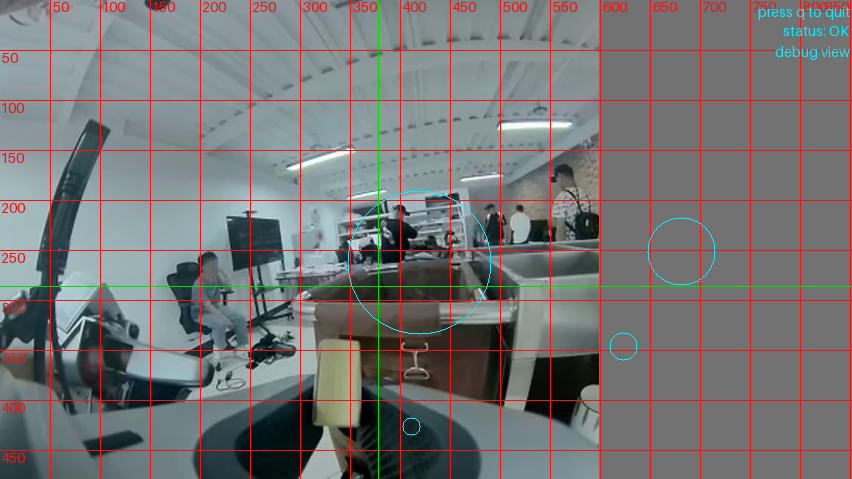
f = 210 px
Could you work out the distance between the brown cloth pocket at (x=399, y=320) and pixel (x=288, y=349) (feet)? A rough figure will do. 9 ft
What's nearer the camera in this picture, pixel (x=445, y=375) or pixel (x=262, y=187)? pixel (x=445, y=375)
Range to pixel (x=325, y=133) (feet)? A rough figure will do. 11 ft
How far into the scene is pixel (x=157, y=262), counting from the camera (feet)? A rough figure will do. 8 ft
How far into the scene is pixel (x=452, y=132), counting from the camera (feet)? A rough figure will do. 9 ft
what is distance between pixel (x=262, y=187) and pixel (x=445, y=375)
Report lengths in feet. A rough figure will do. 14 ft
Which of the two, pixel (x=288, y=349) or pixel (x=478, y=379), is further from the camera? pixel (x=288, y=349)
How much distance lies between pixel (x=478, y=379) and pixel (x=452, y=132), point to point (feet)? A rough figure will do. 13 ft
